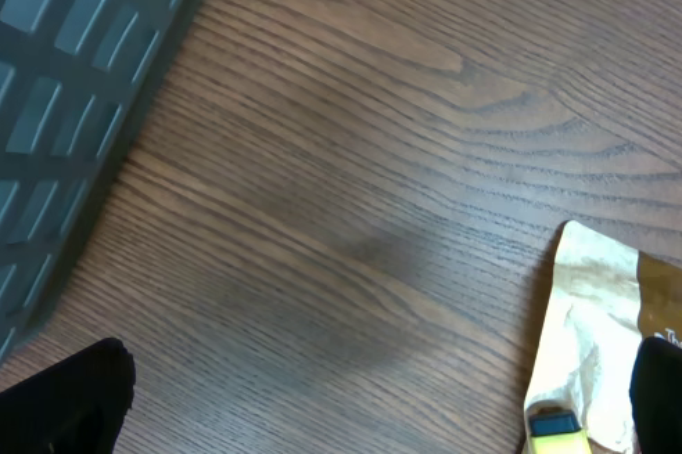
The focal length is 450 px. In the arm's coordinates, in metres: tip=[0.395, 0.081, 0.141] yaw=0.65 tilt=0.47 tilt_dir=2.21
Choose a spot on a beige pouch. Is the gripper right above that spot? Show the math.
Beige pouch: at (625, 299)
Spot straight below the gripper: (369, 273)
Offset right in the picture ≈ 0.130 m
Offset up in the picture ≈ -0.011 m
Picture right, in the arm's axes = (cos(yaw), sin(yaw)) = (cos(0.65), sin(0.65)) = (0.796, 0.605)
Picture up, in the arm's axes = (-sin(yaw), cos(yaw)) = (-0.605, 0.796)
Move = offset right · picture right + offset up · picture up = 0.130 · (0.796, 0.605) + (-0.011) · (-0.605, 0.796) = (0.110, 0.070) m
Target = tip + move = (0.395, 0.081) + (0.110, 0.070) = (0.505, 0.151) m
Length of the move = √(0.110² + 0.070²) = 0.130 m
Lined up (within 0.02 m)? 0.130 ≥ 0.02, so no
